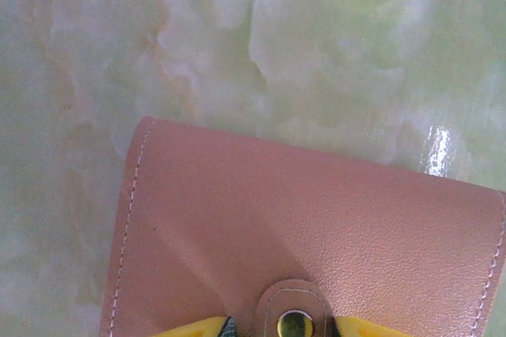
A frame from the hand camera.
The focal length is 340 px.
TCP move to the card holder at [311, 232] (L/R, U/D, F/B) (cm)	right 0.8, up 2.3, forward 0.6
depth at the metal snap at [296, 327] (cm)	8.6
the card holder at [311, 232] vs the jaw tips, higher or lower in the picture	higher
